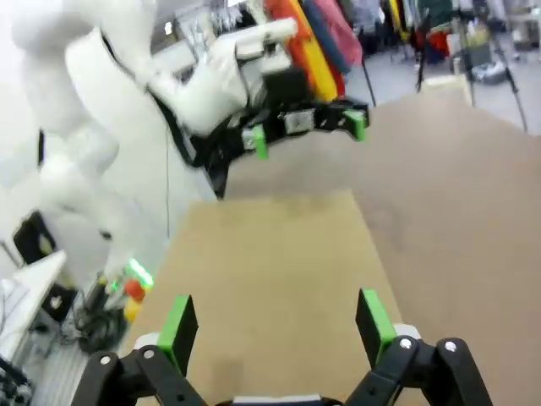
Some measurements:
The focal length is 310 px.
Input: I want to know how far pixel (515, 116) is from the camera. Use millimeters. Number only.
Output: 1906
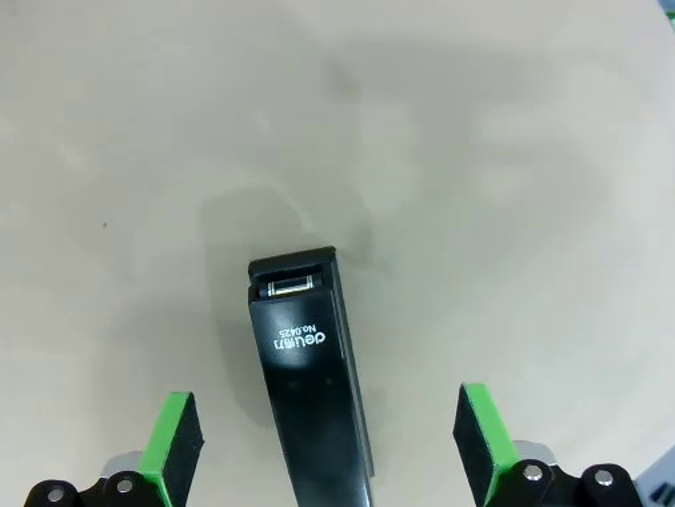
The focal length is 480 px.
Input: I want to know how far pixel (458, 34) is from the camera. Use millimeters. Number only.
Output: 147
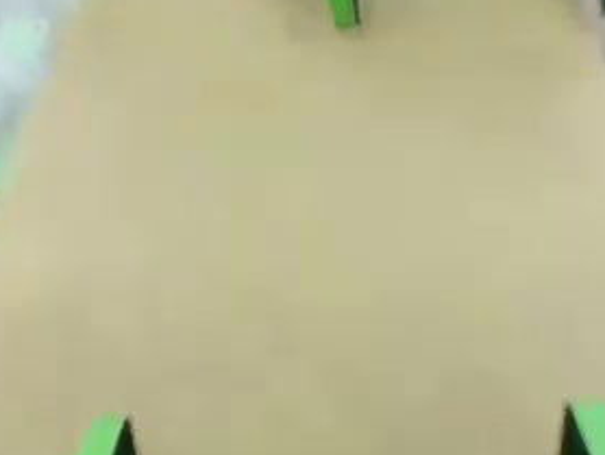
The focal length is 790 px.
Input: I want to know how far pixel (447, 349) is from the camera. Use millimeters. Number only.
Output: 157
